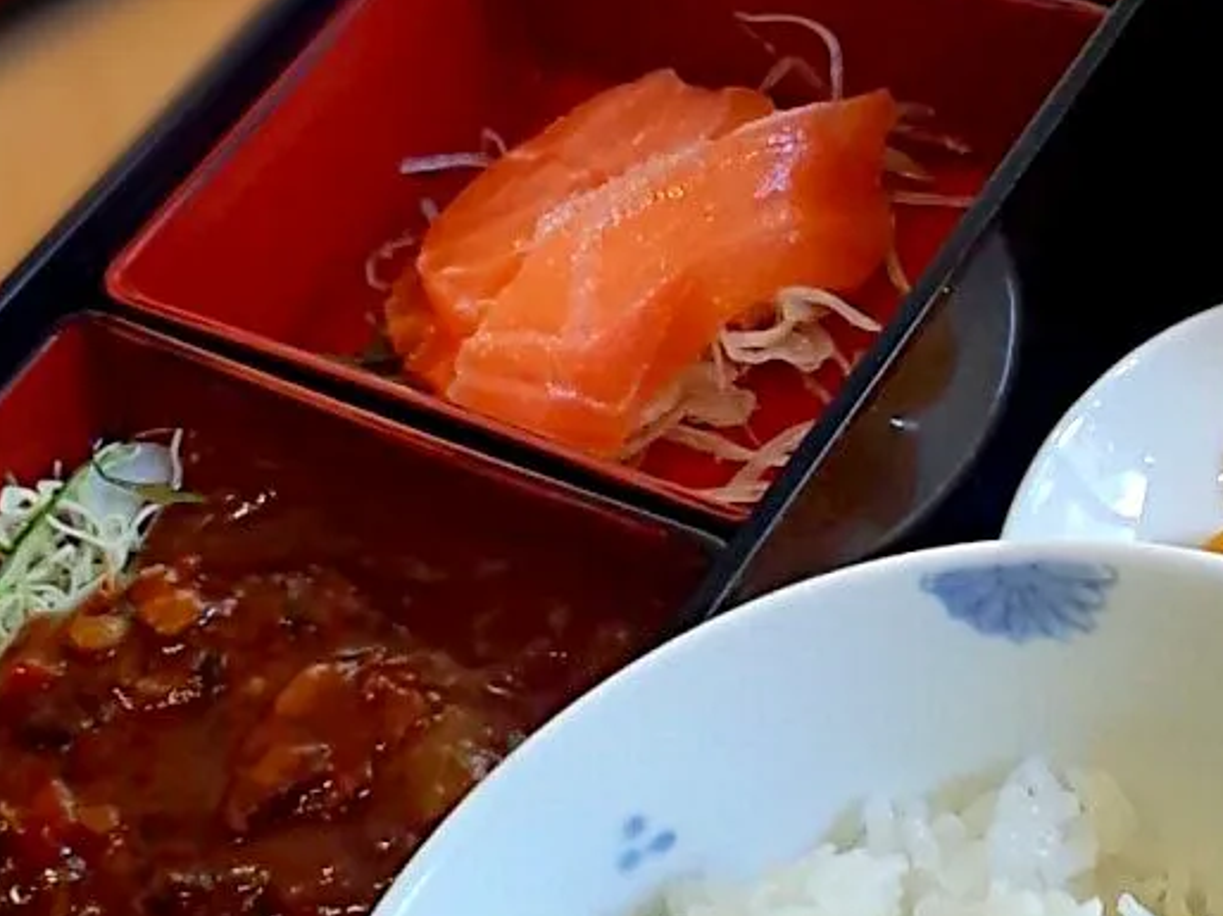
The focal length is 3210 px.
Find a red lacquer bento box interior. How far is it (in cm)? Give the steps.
Location: (538, 55)
Opposite edges: (117, 262), (1088, 5)
Span in the image = sqrt((1088 - 117)**2 + (262 - 5)**2) = 1004 px
True span ~ 14.7 cm
Depth = focal length * true span / span in the image = 3210 * 14.7 / 1004 = 47.0 cm
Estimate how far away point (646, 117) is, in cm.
46.7
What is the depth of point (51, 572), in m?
0.423
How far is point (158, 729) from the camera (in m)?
0.404
